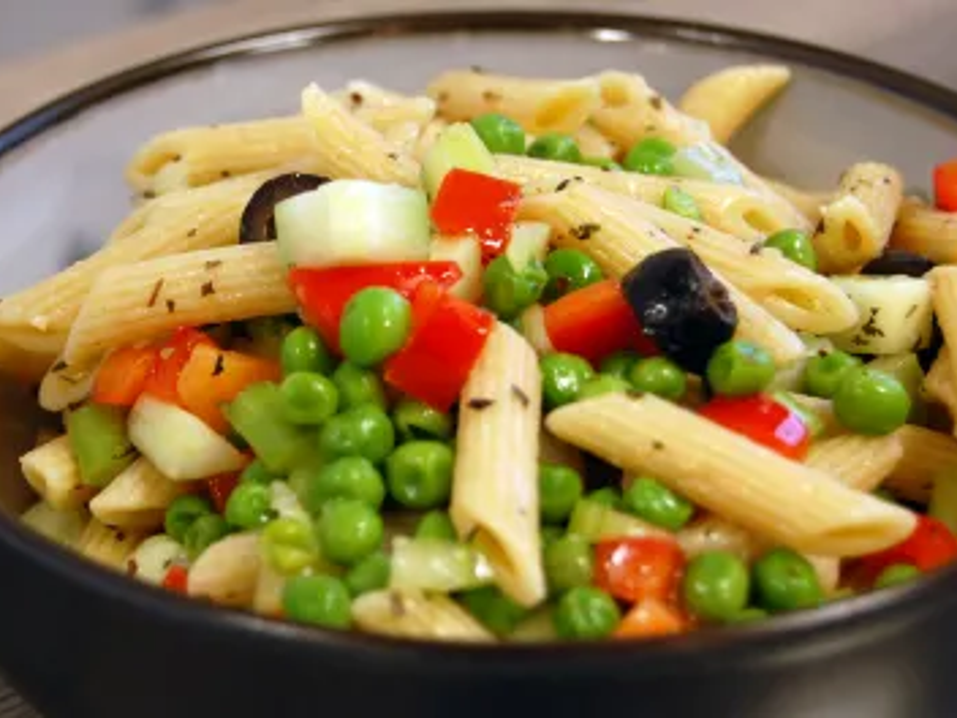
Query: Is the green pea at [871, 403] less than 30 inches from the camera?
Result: Yep
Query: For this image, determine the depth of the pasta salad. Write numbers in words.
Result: Eleven inches
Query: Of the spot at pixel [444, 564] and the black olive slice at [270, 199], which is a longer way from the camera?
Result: The black olive slice at [270, 199]
